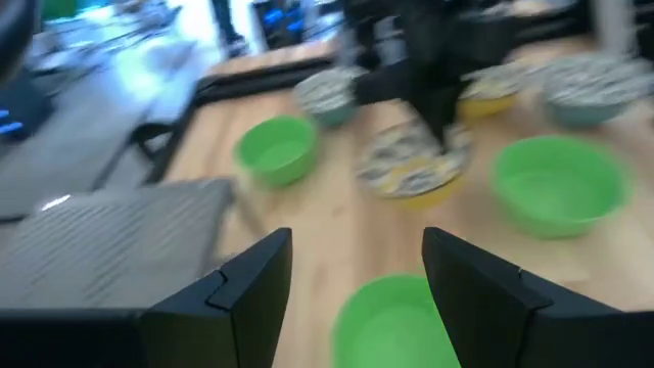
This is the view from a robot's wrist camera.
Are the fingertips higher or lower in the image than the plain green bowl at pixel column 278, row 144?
lower
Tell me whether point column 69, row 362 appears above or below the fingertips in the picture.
below
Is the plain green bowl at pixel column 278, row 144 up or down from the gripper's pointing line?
down
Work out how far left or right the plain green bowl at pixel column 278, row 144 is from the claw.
9.4 centimetres to the left
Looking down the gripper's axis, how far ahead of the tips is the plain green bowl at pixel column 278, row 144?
approx. 42.9 centimetres
